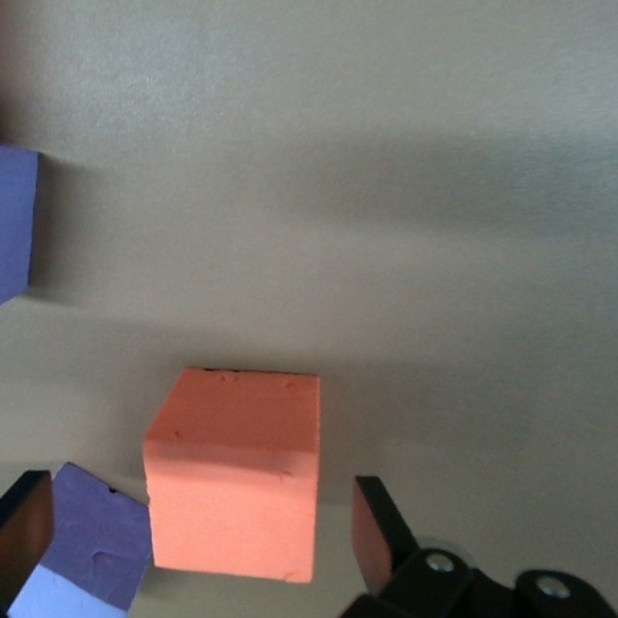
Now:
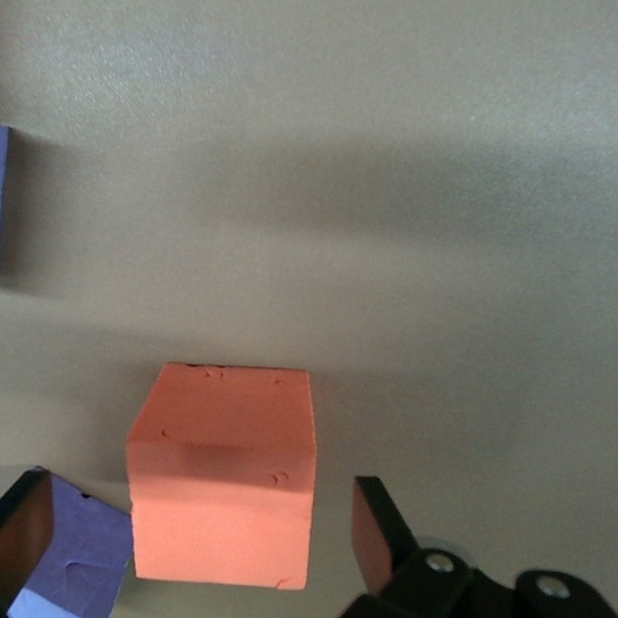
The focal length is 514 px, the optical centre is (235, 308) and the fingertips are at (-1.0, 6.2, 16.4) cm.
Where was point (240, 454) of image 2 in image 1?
[247, 454]
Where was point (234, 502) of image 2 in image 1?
[242, 499]
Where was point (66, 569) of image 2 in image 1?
[93, 558]
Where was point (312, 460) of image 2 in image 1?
[315, 461]
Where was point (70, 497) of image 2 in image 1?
[99, 491]
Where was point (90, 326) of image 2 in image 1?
[114, 333]
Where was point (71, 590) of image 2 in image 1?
[98, 577]
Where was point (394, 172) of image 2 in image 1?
[403, 168]
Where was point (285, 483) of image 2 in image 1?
[290, 483]
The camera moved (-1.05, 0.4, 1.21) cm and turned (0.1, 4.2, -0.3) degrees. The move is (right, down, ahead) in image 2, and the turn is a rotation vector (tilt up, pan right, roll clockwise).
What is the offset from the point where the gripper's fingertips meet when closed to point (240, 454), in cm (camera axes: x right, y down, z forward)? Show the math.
In image 1: (247, 454)
Lens distortion: small
With the camera's turn undone = (247, 454) rotated by (-0.1, -4.2, 0.3) degrees = (209, 455)
Shift in x = 209 - 240 = -31 px
Pixels from centre = 209 - 235 = -26 px
Depth = (focal length * move right - pixels from centre * move ahead) / shift = (514 * (-1.05) - (-26) * 1.21) / (-31) = (-539.7 - (-31.46)) / (-31) = -508.24 / (-31) = 16.4 cm
Right of the camera = (x - centre x) * depth / focal length = (240 - 235) * 16.4 / 514 = 0.2 cm
Down from the camera = (y - centre y) * depth / focal length = (454 - 308) * 16.4 / 514 = 4.7 cm
Offset = (right, down, depth) - fingertips = (0.2, 4.7, 16.4) - (-1.0, 6.2, 16.4) = (1.2, -1.5, 0.0) cm
Between the fingers? maybe
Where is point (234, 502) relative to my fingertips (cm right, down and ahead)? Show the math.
In image 1: (242, 499)
Lens distortion: small
With the camera's turn undone = (242, 499) rotated by (-0.1, -4.2, 0.3) degrees = (203, 500)
Shift in x = 203 - 234 = -31 px
Pixels from centre = 203 - 235 = -32 px
Depth = (focal length * move right - pixels from centre * move ahead) / shift = (514 * (-1.05) - (-32) * 1.21) / (-31) = (-539.7 - (-38.72)) / (-31) = -500.98 / (-31) = 16.2 cm
Right of the camera = (x - centre x) * depth / focal length = (234 - 235) * 16.2 / 514 = 0.0 cm
Down from the camera = (y - centre y) * depth / focal length = (502 - 308) * 16.2 / 514 = 6.1 cm
Offset = (right, down, depth) - fingertips = (0.0, 6.1, 16.2) - (-1.0, 6.2, 16.4) = (1.0, -0.1, -0.2) cm
Between the fingers? yes
